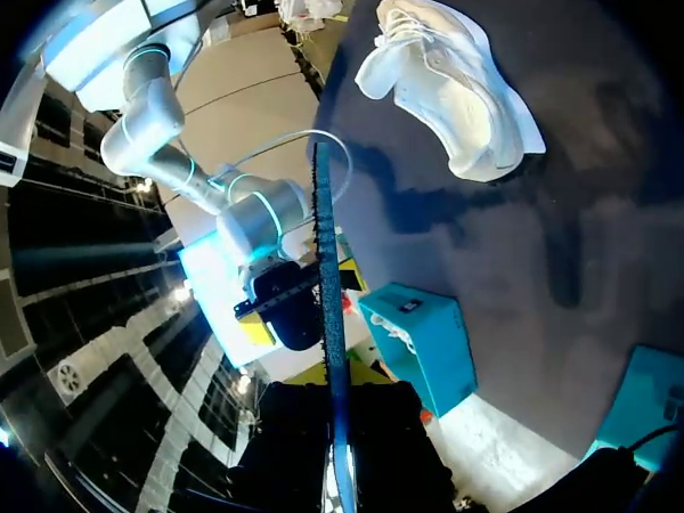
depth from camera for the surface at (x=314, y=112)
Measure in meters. 2.11 metres.
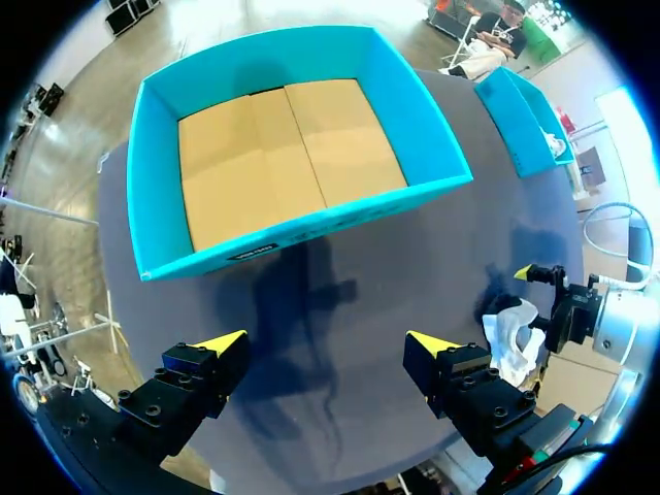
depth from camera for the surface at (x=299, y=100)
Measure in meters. 0.32 metres.
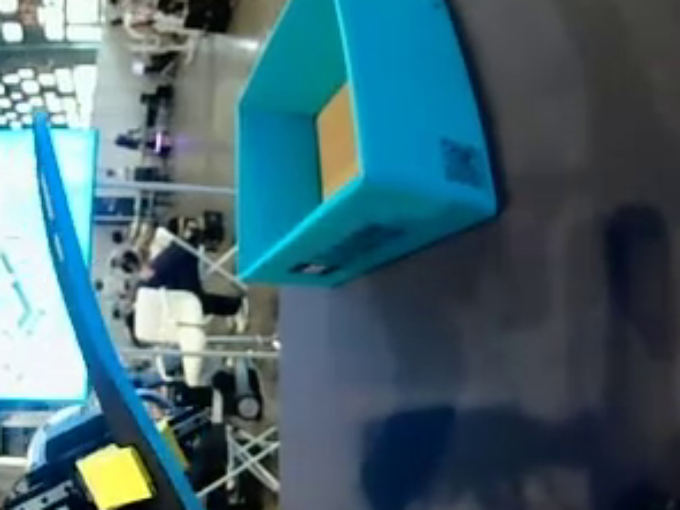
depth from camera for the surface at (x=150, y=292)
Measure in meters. 2.81 metres.
